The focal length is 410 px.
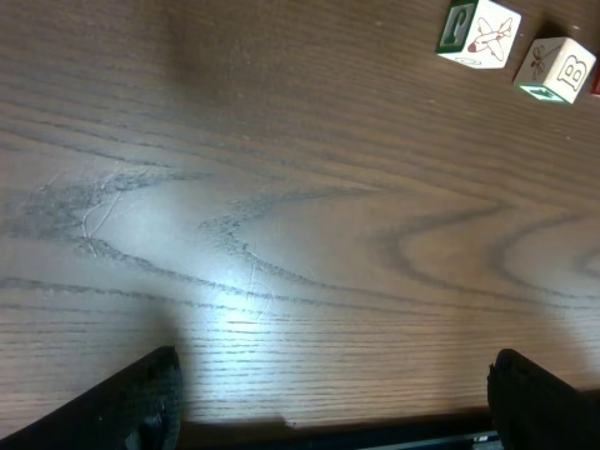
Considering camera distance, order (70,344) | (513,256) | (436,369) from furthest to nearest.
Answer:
(436,369)
(513,256)
(70,344)

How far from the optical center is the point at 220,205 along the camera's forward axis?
245 mm

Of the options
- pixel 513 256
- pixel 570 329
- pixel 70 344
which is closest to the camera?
pixel 70 344

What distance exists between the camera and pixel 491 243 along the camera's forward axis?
304mm

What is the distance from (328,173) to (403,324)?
0.138 meters

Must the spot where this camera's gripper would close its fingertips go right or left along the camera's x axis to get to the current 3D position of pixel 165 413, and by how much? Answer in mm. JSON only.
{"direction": "left", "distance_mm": 37}

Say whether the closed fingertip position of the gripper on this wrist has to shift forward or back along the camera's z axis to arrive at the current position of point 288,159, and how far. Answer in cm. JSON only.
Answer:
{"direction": "forward", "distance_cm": 15.0}

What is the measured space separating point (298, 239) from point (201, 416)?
148mm

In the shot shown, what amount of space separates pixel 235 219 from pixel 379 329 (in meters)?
0.141

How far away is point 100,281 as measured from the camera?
9.64 inches

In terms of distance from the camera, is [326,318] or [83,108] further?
[326,318]

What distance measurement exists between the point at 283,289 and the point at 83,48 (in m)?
0.173

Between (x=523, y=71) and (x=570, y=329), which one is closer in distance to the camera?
(x=523, y=71)

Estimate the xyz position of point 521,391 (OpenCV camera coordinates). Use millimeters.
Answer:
(44, 33, 77)

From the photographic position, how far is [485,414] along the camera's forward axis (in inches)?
14.67

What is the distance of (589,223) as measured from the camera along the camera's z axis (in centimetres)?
32.2

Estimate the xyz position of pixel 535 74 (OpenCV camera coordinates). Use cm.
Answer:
(15.0, -9.6, 24.4)

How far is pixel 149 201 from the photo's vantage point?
0.236 metres

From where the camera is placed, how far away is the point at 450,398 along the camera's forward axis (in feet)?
1.157

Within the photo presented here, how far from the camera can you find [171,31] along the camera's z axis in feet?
0.686

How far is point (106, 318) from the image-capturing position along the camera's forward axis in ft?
0.833

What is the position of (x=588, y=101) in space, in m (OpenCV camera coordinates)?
(0.214, -0.091, 0.280)

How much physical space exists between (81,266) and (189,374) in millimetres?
100

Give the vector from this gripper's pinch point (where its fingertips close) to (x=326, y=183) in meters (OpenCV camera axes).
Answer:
(0.010, -0.060, 0.161)

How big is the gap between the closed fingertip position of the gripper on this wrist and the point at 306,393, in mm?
236

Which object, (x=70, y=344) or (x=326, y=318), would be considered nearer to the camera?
(x=70, y=344)

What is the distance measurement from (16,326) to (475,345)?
12.96 inches
